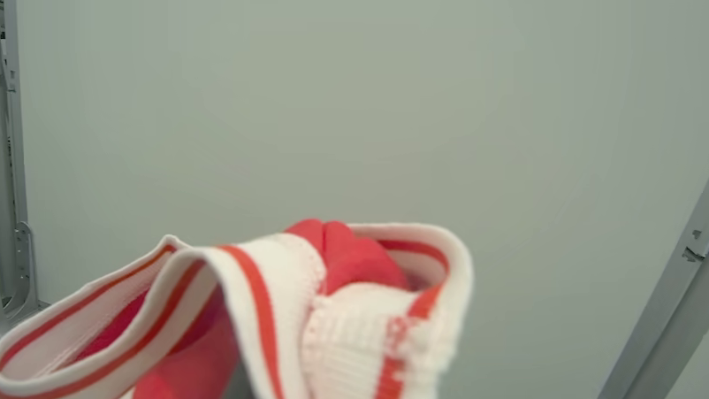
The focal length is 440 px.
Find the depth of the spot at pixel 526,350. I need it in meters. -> 0.573
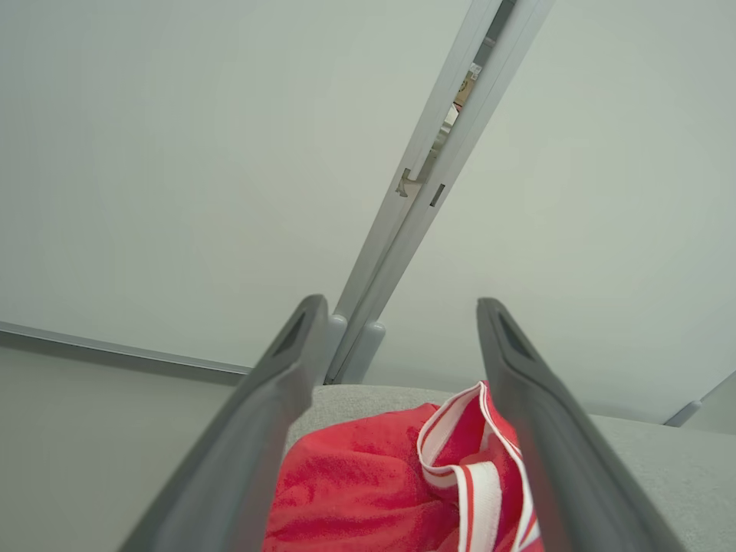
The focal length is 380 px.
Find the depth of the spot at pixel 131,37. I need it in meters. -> 0.354
